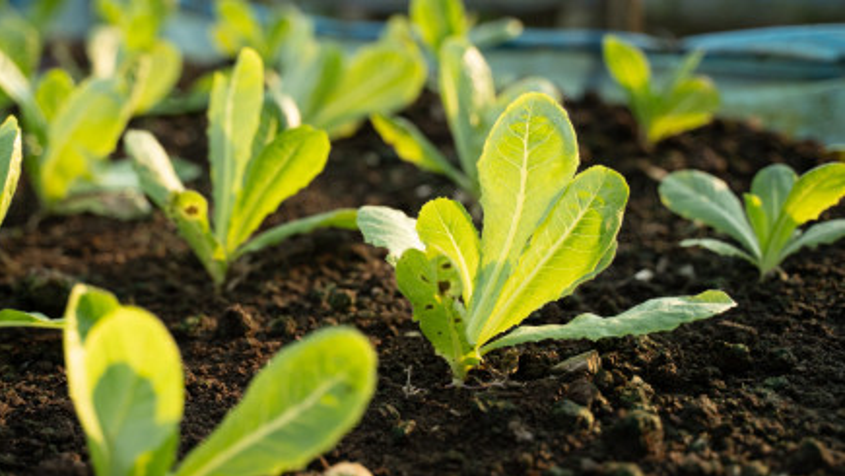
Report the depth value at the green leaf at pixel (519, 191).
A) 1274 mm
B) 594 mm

B)

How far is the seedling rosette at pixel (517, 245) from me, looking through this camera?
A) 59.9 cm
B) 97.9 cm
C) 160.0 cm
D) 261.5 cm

A)

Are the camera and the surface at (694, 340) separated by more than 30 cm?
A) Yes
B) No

A)

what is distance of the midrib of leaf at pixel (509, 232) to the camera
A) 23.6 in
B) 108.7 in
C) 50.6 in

A)

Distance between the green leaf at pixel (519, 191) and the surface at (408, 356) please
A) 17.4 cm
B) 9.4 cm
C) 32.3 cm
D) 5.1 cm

B)

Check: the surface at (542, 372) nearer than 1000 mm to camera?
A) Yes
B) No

A)

